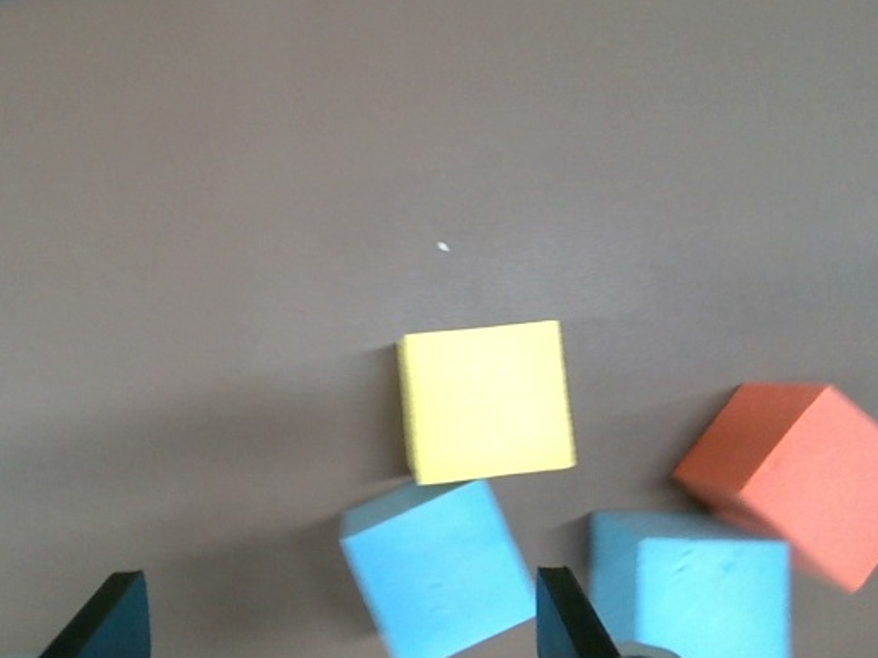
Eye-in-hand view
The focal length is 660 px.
Operator: For the quickest grab of the orange cube at [793, 464], should the gripper parked at the left or right edge of the picture be used?
Robot: Right.
Operator: Using top-left origin pixel coordinates, which of the light blue block at [433, 554] or the yellow block at [481, 389] has the minimum vertical coordinate?
Robot: The yellow block.
Operator: Suppose the yellow block at [481, 389] stays put and the orange cube at [793, 464] is blown toward it. Would the orange cube at [793, 464] drift to the right in the photo?
Robot: No.
